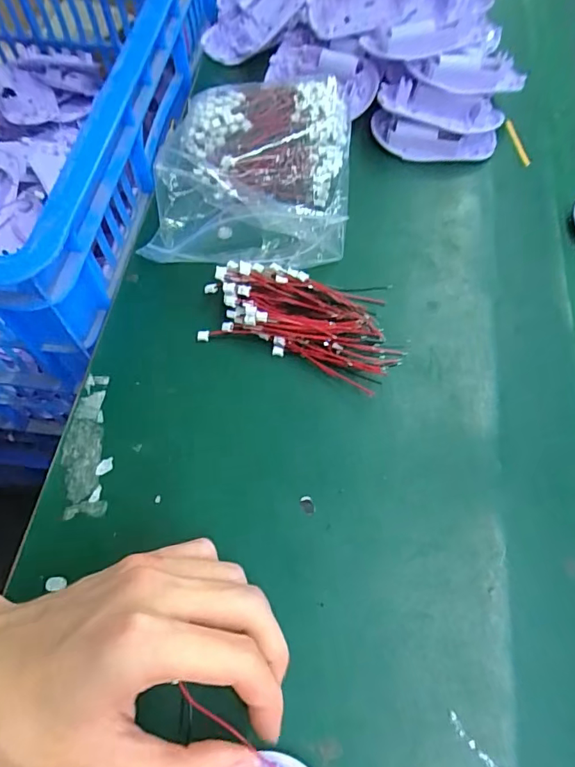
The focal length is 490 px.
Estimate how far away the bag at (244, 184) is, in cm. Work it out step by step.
Edge pixels: (155, 172), (348, 172)
Physical span ~ 13.8 cm
Span in the image = 348 - 155 = 193 px
Depth = focal length * physical span / span in the image = 490 * 13.8 / 193 = 35.0 cm
